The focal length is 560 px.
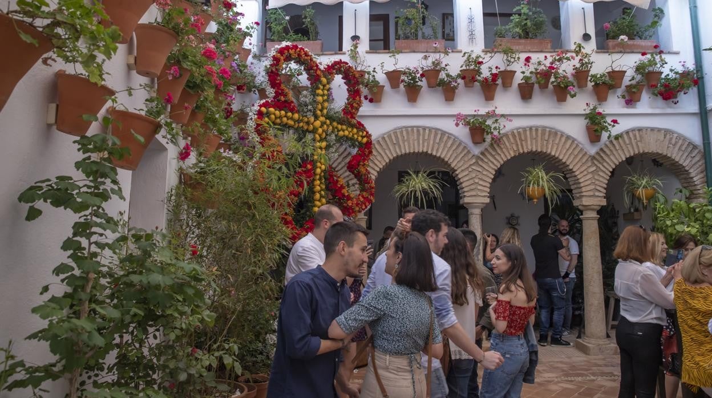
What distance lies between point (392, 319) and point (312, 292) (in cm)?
40

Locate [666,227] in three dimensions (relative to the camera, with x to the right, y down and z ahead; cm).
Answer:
(337, 31, 603)

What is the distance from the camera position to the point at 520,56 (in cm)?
839

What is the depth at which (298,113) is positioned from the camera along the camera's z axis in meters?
6.55

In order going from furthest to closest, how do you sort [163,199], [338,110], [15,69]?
[338,110]
[163,199]
[15,69]

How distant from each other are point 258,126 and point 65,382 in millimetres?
3691

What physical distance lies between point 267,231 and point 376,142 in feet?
14.3

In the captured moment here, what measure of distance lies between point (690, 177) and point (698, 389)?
5419 millimetres

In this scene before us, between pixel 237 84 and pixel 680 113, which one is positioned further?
pixel 680 113

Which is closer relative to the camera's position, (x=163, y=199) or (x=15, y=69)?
(x=15, y=69)

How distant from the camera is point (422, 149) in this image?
8203 mm

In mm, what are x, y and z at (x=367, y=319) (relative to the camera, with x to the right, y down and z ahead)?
(54, 552, 2541)

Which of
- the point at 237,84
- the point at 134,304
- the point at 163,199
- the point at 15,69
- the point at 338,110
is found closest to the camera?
the point at 15,69

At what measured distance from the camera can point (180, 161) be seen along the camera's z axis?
4570mm

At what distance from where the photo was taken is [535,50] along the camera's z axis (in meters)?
8.38

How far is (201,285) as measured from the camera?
11.0 feet

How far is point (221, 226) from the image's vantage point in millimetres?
3980

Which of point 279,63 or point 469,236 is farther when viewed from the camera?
point 279,63

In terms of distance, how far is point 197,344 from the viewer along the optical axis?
404 centimetres

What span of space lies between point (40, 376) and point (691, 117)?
359 inches

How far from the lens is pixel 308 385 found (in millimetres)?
2525

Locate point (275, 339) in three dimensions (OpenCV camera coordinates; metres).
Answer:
(-0.77, 1.34, 5.30)

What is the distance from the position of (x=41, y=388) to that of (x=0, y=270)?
25.8 inches
